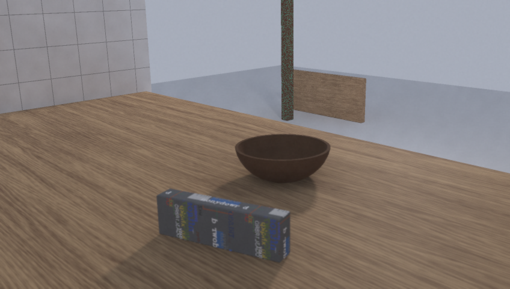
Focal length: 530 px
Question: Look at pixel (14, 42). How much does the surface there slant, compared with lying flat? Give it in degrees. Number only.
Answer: 90

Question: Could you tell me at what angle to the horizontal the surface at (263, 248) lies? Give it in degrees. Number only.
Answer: 90

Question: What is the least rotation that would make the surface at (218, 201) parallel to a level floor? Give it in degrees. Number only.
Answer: 0

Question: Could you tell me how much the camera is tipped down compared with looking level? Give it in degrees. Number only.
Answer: 16

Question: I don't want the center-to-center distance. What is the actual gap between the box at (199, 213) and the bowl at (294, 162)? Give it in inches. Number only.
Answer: 4

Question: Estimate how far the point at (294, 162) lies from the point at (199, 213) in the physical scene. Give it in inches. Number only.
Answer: 5

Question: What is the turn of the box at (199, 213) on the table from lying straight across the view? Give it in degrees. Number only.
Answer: 28

